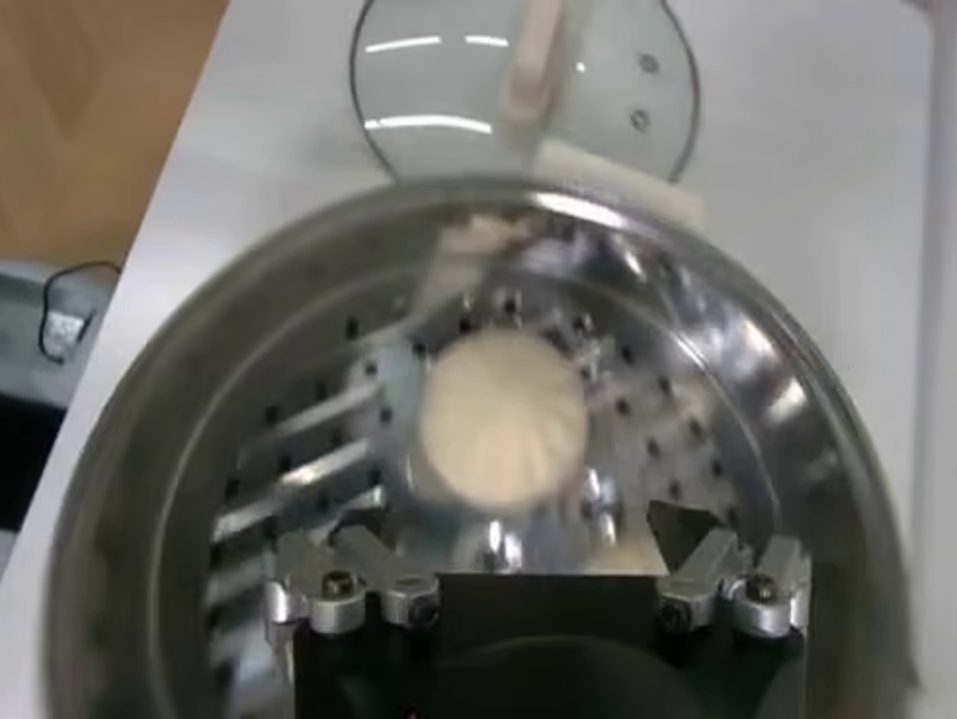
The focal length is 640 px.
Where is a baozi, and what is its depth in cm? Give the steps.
Position in the image: (500, 415)
Edge pixels: (497, 509), (511, 328)
Size in the image = √((511 - 497)² + (509 - 328)²) = 182 px
True size ≈ 7.9 cm
Distance from the camera = focal length · true size / size in the image = 640 · 7.9 / 182 = 27.8 cm
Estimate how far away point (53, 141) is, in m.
1.113
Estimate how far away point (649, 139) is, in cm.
52.0
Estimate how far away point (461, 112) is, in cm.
50.8
